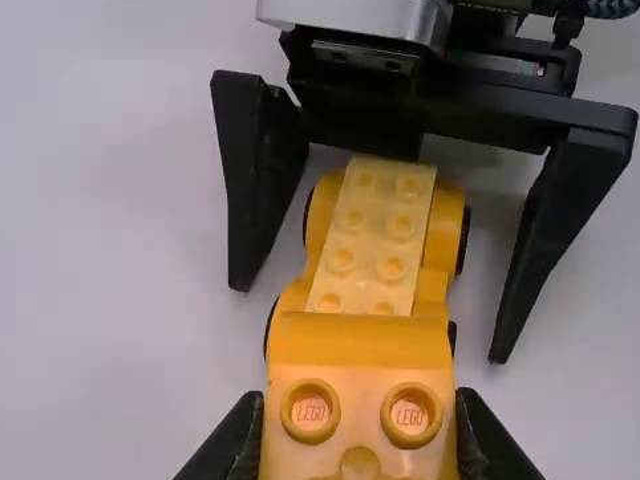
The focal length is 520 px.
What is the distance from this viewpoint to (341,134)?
212 millimetres

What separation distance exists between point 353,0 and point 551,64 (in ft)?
0.25

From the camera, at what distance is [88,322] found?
21.0 centimetres

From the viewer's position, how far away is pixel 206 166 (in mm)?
248

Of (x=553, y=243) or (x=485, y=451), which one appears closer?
(x=485, y=451)

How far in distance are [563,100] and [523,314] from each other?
69mm

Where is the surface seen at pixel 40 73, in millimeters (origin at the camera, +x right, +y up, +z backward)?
(-159, 95, -301)

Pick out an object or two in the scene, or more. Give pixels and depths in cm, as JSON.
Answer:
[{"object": "yellow block", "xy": [360, 462], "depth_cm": 8.3}]

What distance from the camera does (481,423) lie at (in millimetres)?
78

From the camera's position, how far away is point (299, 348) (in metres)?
0.09

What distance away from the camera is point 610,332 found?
0.601ft

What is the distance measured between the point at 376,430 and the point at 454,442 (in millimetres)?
13

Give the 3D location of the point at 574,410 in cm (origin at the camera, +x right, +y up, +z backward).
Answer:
(8.6, -5.8, -17.0)

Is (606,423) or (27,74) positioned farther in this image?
(27,74)

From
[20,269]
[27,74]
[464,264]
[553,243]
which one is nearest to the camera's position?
[553,243]

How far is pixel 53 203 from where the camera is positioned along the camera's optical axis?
0.25 m

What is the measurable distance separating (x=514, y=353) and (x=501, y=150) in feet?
0.32

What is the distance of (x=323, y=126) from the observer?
21.3 cm
